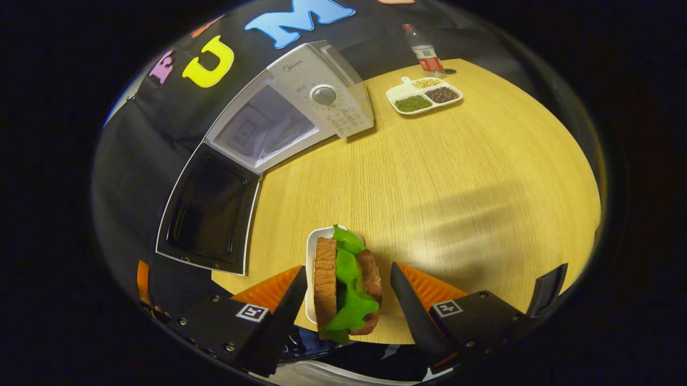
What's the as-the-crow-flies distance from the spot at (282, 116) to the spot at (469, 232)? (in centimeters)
42.9 centimeters
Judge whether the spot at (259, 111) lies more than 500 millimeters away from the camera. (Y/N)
N
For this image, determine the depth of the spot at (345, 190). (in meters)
0.296 meters
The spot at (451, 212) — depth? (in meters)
0.184 meters
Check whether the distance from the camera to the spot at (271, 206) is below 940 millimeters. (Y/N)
Y
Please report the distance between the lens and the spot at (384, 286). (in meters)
0.189 meters
